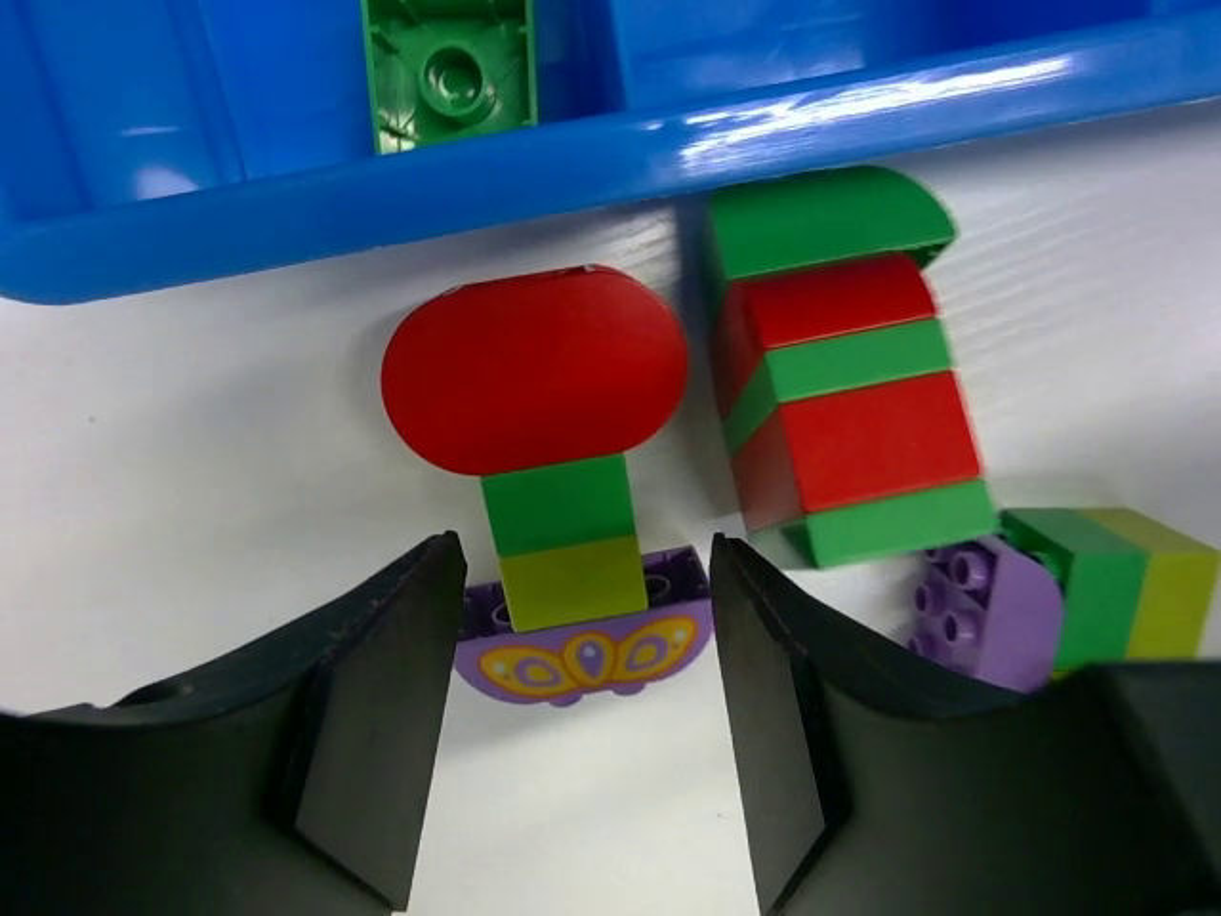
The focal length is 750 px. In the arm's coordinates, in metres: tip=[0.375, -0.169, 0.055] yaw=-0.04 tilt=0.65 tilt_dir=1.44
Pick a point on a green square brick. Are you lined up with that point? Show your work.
Green square brick: pixel (569, 504)
Spot straight below the gripper: (582, 528)
Gap right in the picture ~ -0.003 m
Gap up in the picture ~ 0.006 m
Picture right, in the arm's axes = (cos(yaw), sin(yaw)) = (cos(-0.04), sin(-0.04)) = (0.999, -0.040)
Picture up, in the arm's axes = (-sin(yaw), cos(yaw)) = (0.040, 0.999)
Move = gap right * picture right + gap up * picture up = -0.003 * (0.999, -0.040) + 0.006 * (0.040, 0.999) = (-0.003, 0.006) m
Goal = tip + move = (0.375, -0.169) + (-0.003, 0.006) = (0.372, -0.163) m
Length of the move = sqrt((-0.003)**2 + 0.006**2) = 0.007 m
Lined up (within 0.02 m)? 0.007 < 0.02, so yes
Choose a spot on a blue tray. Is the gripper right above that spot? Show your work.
Blue tray: pixel (138, 104)
Spot straight below the gripper: (582, 528)
Gap right in the picture ~ -0.073 m
Gap up in the picture ~ 0.082 m
Picture right, in the arm's axes = (cos(yaw), sin(yaw)) = (cos(-0.04), sin(-0.04)) = (0.999, -0.040)
Picture up, in the arm's axes = (-sin(yaw), cos(yaw)) = (0.040, 0.999)
Move = gap right * picture right + gap up * picture up = -0.073 * (0.999, -0.040) + 0.082 * (0.040, 0.999) = (-0.070, 0.085) m
Goal = tip + move = (0.375, -0.169) + (-0.070, 0.085) = (0.305, -0.084) m
Length of the move = sqrt((-0.070)**2 + 0.085**2) = 0.110 m
Lined up (within 0.02 m)? 0.110 >= 0.02, so no
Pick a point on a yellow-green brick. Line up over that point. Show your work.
Yellow-green brick: pixel (582, 582)
Spot straight below the gripper: (582, 528)
Gap right in the picture ~ 0.000 m
Gap up in the picture ~ -0.013 m
Picture right, in the arm's axes = (cos(yaw), sin(yaw)) = (cos(-0.04), sin(-0.04)) = (0.999, -0.040)
Picture up, in the arm's axes = (-sin(yaw), cos(yaw)) = (0.040, 0.999)
Move = gap right * picture right + gap up * picture up = 0.000 * (0.999, -0.040) + (-0.013) * (0.040, 0.999) = (-0.001, -0.013) m
Goal = tip + move = (0.375, -0.169) + (-0.001, -0.013) = (0.374, -0.182) m
Length of the move = sqrt((-0.001)**2 + (-0.013)**2) = 0.013 m
Lined up before the move (within 0.02 m)? 0.013 < 0.02, so yes
